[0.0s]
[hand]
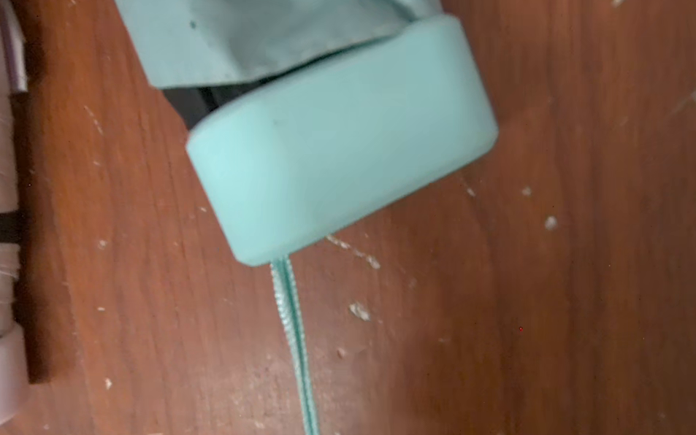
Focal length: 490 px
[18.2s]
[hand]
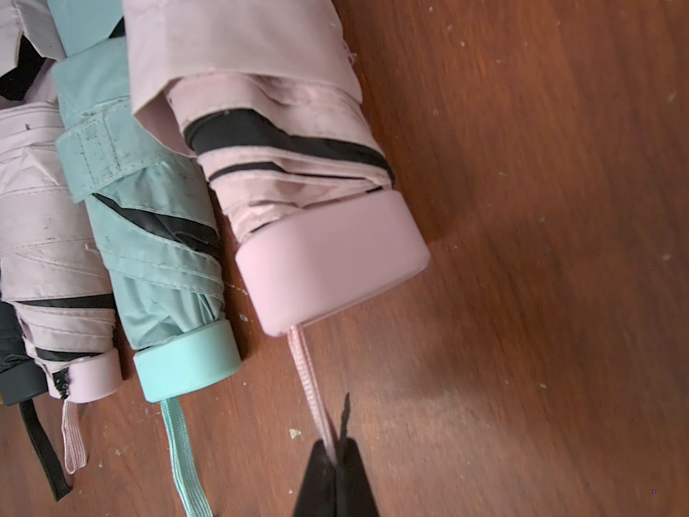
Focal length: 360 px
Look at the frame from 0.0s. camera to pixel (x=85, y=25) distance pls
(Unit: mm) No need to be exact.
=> roughly 128 millimetres
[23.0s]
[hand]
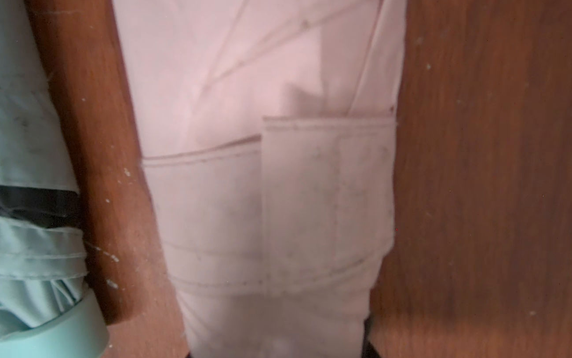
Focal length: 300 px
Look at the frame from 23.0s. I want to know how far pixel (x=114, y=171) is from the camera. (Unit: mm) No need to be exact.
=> roughly 109 millimetres
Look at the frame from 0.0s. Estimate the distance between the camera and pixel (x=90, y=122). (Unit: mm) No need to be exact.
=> roughly 131 millimetres
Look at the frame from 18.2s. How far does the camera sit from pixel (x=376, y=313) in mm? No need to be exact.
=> roughly 139 millimetres
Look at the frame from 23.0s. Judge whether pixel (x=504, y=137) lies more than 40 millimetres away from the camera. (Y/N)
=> Y
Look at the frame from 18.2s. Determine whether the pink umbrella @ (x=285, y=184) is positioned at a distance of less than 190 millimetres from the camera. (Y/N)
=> Y
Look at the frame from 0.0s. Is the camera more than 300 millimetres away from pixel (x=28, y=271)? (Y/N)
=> N
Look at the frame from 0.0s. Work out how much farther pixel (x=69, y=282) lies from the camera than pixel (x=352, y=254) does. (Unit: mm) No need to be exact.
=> roughly 24 millimetres
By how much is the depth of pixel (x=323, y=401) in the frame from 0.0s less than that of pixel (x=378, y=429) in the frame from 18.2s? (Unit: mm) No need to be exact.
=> 22 millimetres
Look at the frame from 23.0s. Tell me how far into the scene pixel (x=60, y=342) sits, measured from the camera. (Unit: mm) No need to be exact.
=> roughly 104 millimetres
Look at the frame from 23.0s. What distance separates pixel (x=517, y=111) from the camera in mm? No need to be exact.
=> roughly 88 millimetres
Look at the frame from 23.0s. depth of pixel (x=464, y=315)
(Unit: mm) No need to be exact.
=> roughly 105 millimetres
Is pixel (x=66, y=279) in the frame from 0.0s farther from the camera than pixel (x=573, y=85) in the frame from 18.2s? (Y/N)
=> Y
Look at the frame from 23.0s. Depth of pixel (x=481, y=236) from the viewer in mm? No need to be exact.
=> roughly 98 millimetres
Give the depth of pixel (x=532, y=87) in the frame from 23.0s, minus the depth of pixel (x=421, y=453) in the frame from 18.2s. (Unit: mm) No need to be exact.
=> -49 millimetres
